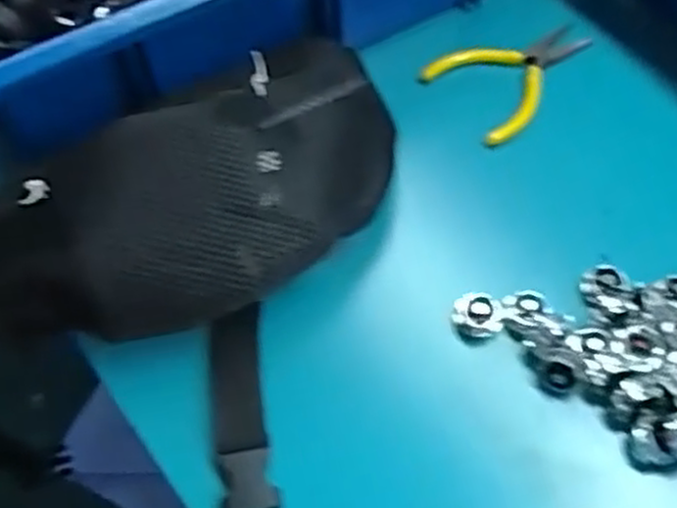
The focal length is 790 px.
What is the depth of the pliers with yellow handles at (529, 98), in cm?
55.0
